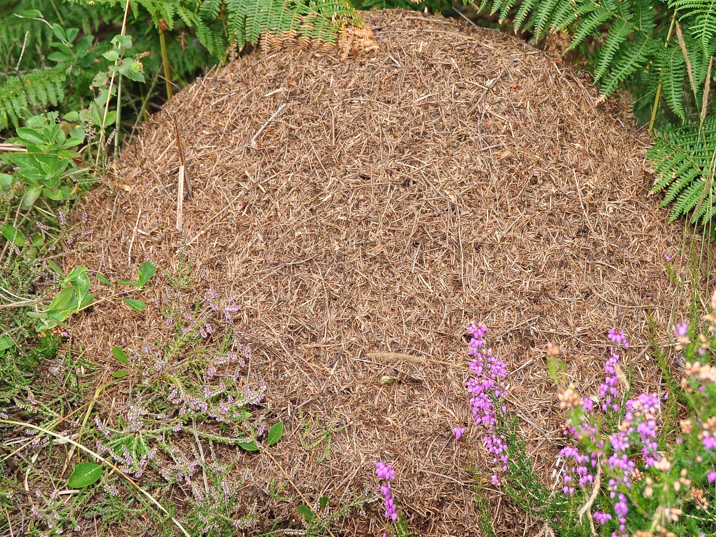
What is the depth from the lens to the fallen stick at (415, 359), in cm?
236.9
